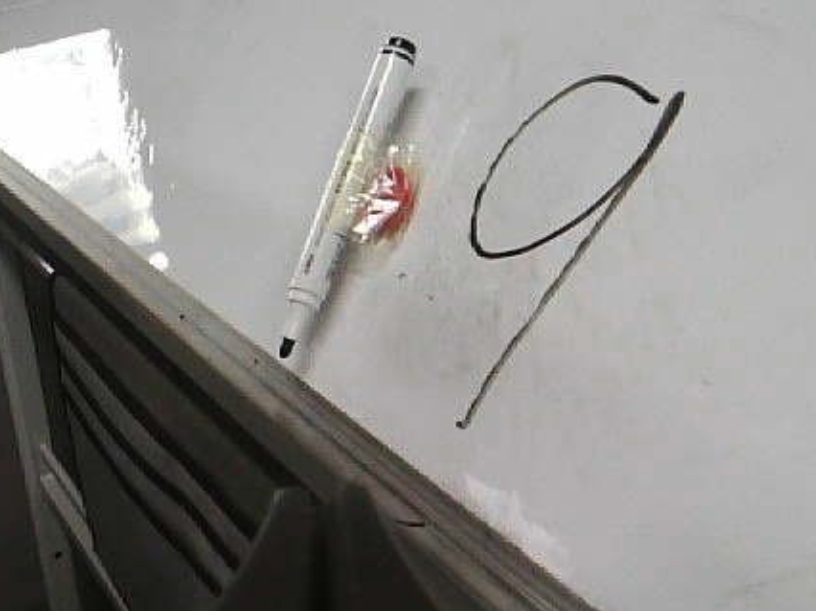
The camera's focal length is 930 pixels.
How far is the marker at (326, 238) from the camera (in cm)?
37.2
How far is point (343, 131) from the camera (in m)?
0.42
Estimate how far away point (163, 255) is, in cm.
47.8
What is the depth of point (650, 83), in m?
0.32
